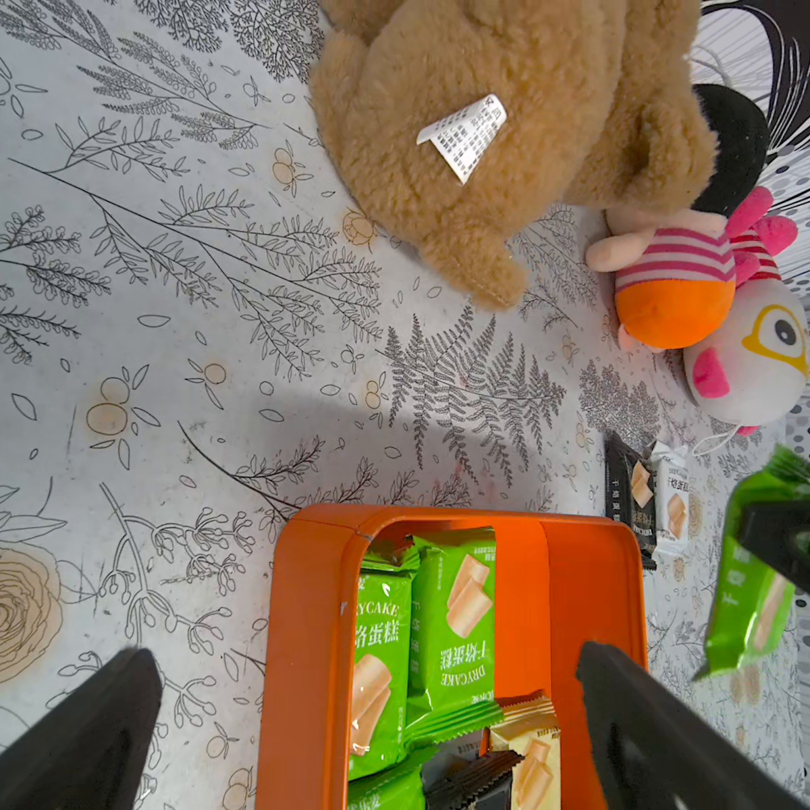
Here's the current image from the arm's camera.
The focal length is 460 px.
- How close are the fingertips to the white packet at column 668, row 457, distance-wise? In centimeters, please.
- 37.3 centimeters
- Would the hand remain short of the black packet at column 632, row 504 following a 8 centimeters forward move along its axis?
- yes
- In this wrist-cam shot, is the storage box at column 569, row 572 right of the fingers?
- yes
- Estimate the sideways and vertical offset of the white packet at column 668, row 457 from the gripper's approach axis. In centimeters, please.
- right: 25.2 centimeters; down: 11.3 centimeters
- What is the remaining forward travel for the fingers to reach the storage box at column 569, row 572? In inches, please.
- 5.6 inches
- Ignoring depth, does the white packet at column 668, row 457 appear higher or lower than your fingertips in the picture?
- higher
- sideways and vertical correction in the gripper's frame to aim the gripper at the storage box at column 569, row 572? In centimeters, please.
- right: 12.7 centimeters; down: 11.9 centimeters
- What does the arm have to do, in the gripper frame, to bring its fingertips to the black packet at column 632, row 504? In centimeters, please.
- right: 19.5 centimeters; down: 11.7 centimeters; forward: 19.9 centimeters
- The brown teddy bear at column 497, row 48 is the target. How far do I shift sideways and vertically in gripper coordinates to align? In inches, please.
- right: 1.9 inches; up: 4.8 inches
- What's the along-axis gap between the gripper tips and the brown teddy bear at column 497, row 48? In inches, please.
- 5.4 inches
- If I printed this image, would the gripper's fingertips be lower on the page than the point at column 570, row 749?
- no
